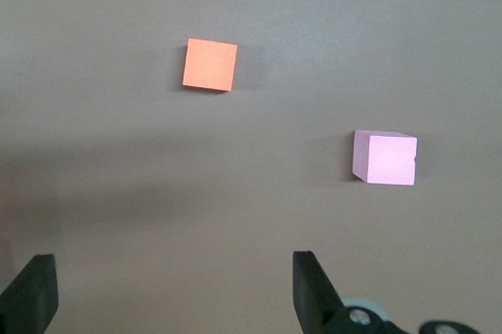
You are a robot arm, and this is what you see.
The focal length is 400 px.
Operator: From the camera's perspective on the wrist, up or down to point at the orange block at (211, 58)? Tell me briefly.
Robot: Up, as the camera sees it.
Operator: Still short of the orange block at (211, 58) after the jaws advance 20 centimetres straight ahead?
Robot: Yes
Operator: left/right distance from the fingertips to the pink block at (383, 156)
Give it in cm. Tell me briefly.
Robot: Looks like 24.2 centimetres right.
